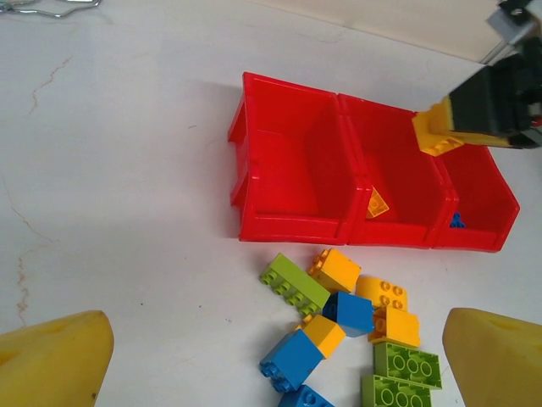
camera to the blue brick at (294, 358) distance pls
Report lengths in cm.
Its depth is about 27.7 cm.
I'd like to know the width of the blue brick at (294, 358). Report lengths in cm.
It's about 4.9 cm across.
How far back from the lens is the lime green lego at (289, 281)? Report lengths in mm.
The lime green lego at (289, 281) sits about 311 mm away.
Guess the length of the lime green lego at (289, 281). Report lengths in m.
I'd say 0.063 m.
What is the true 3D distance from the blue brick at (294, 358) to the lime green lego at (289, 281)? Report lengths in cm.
Just about 6.6 cm.
